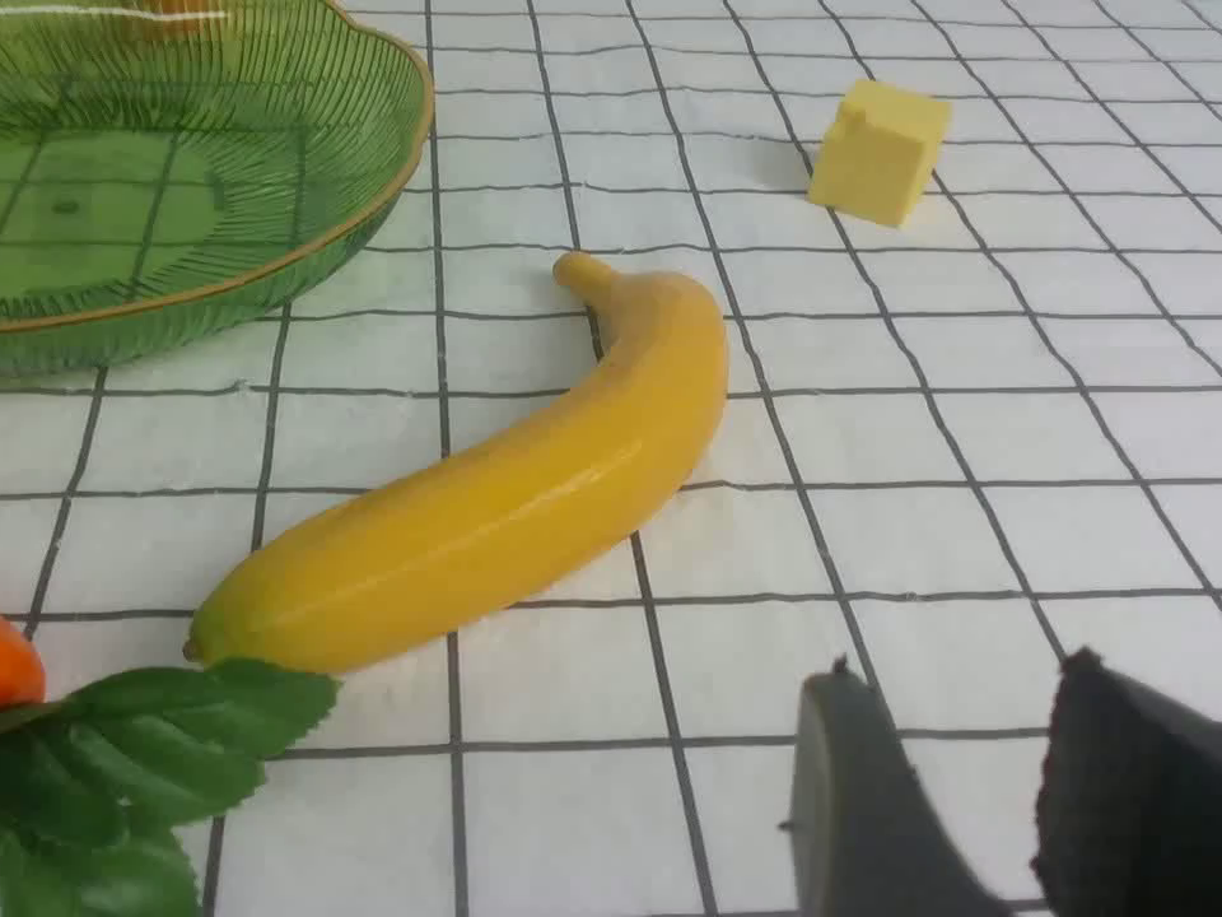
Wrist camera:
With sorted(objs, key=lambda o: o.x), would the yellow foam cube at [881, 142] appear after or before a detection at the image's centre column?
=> after
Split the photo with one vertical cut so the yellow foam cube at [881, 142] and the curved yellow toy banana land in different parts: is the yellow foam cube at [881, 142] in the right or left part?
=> right
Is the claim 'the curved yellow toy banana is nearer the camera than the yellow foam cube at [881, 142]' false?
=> no
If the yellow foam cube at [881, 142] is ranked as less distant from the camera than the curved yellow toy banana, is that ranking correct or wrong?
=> wrong
